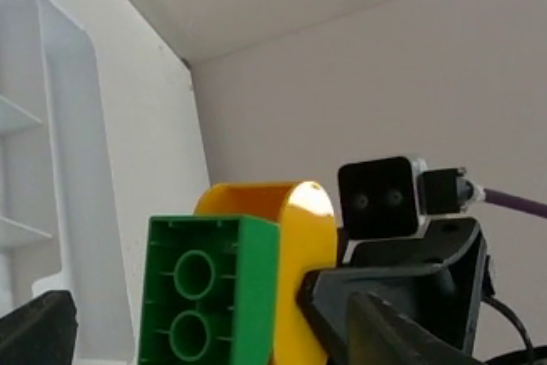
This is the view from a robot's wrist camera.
If the photo were a map with north at the top, would the green lego @ x=212, y=264 be south of the yellow curved lego @ x=301, y=205?
Yes.
Starting a slow upward pan at the bottom of the picture, which would a viewer see before the other: the green lego @ x=212, y=264 or the yellow curved lego @ x=301, y=205?
The green lego.
Knock the green lego @ x=212, y=264 into the yellow curved lego @ x=301, y=205: which way does the yellow curved lego @ x=301, y=205 go on camera, right or left?
Right.
With x set to the yellow curved lego @ x=301, y=205's center column, would img[:, :x] contain the green lego @ x=212, y=264's center?
Yes.
